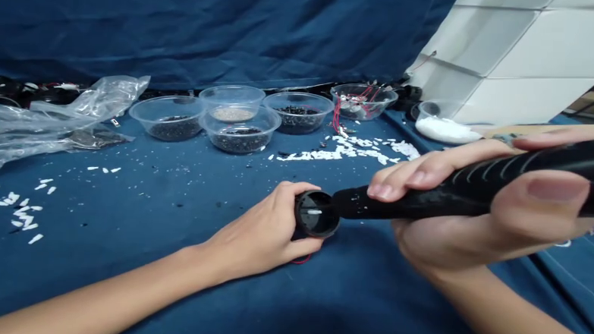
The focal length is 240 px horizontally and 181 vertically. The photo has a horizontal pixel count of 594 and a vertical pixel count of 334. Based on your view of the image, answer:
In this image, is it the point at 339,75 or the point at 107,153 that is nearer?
the point at 107,153

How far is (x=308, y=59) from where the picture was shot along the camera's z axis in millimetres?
534

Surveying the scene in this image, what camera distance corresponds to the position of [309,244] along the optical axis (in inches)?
9.39

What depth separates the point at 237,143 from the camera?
41.7 cm

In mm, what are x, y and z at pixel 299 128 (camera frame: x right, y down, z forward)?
(2, -99, 471)

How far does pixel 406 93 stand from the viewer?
0.640m

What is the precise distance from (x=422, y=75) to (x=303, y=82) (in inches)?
11.54

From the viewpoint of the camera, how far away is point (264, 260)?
0.214 meters

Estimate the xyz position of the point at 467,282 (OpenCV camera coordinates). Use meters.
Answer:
(0.102, 0.094, 0.172)

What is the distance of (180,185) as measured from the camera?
324mm

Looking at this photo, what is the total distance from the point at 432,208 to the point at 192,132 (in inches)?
16.12

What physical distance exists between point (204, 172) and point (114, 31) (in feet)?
1.409

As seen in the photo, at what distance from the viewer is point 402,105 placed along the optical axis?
61.5 cm

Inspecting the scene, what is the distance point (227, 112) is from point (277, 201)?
38.9 cm

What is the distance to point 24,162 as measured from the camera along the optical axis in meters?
0.318

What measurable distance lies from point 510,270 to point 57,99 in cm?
79.6

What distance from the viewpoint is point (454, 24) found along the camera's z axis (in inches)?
20.91

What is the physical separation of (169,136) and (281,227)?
1.084 ft

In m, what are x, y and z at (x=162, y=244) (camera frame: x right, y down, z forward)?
(-0.150, 0.116, 0.247)
